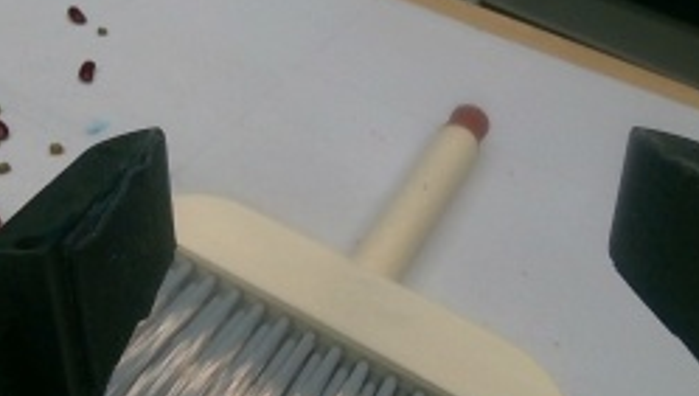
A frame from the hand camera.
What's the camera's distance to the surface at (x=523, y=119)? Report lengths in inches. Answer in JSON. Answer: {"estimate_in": 14.8}
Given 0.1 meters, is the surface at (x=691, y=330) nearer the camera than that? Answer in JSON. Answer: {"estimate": true}
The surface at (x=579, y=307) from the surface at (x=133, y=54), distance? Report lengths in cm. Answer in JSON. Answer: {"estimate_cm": 25.8}
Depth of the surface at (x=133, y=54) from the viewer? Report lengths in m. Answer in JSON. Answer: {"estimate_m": 0.329}
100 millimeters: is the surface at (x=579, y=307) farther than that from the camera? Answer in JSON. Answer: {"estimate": true}
